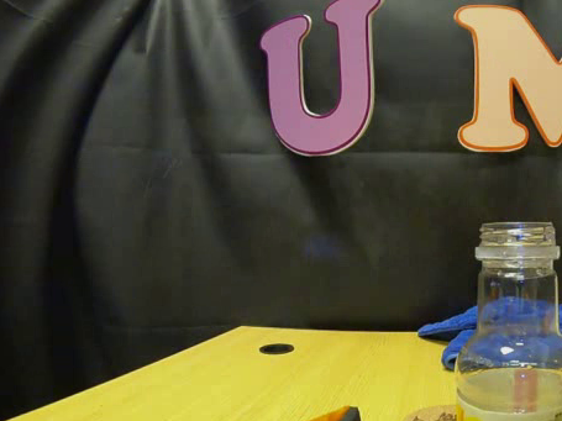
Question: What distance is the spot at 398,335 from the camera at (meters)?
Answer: 0.601 m

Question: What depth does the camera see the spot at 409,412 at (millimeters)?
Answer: 306 mm

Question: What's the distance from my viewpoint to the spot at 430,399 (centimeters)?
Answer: 33.0 cm

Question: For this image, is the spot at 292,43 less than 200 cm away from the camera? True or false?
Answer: true

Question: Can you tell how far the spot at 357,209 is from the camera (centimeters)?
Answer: 63.9 cm

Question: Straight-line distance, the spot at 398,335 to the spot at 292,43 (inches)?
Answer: 24.9 in

